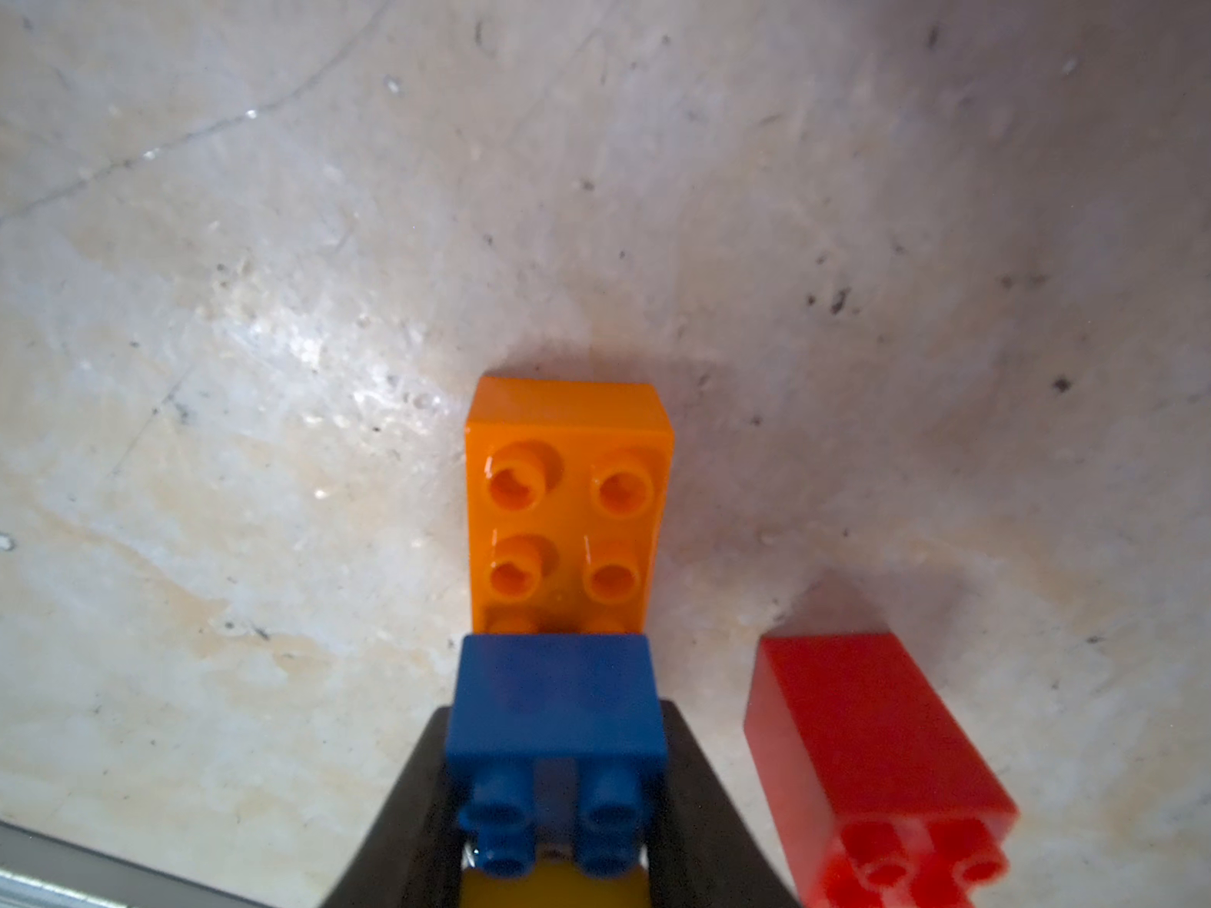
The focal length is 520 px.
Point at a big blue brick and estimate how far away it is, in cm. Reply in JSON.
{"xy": [557, 741], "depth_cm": 7.7}
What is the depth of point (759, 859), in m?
0.062
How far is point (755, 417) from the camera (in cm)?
9.8
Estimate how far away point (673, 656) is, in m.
0.125
